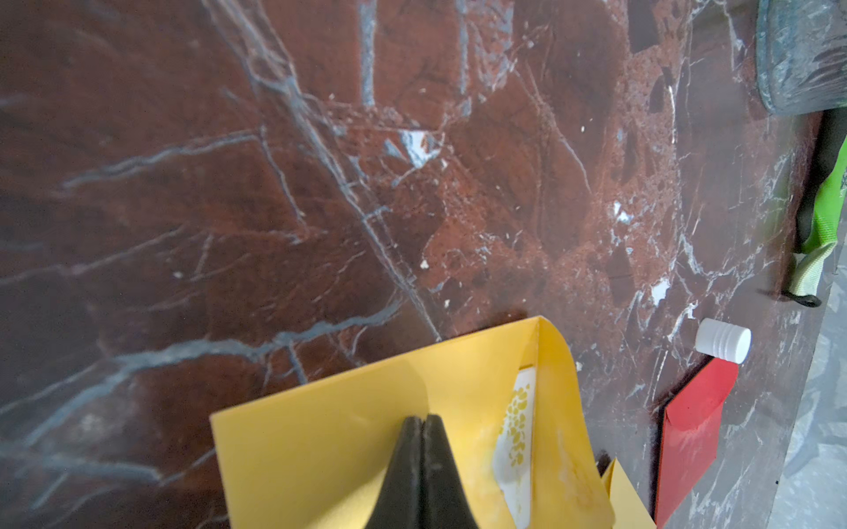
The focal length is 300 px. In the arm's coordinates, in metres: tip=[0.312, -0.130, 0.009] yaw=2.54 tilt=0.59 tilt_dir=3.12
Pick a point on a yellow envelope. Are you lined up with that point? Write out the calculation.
Yellow envelope: at (344, 435)
Where the gripper would land: (415, 422)
Offset right in the picture ~ -0.025 m
Offset up in the picture ~ 0.006 m (measured in the arm's xy plane; from this camera angle, the point appears below the landing spot)
Picture right, in the arm's axes = (cos(yaw), sin(yaw)) = (cos(2.54), sin(2.54)) = (-0.824, 0.566)
Picture up, in the arm's axes = (-sin(yaw), cos(yaw)) = (-0.566, -0.824)
Move = offset right * picture right + offset up * picture up = -0.025 * (-0.824, 0.566) + 0.006 * (-0.566, -0.824) = (0.017, -0.019) m
Goal = tip + move = (0.312, -0.130) + (0.017, -0.019) = (0.329, -0.149) m
Distance to move = sqrt(0.017**2 + (-0.019)**2) = 0.025 m
Lined up (within 0.02 m)? 0.025 >= 0.02, so no
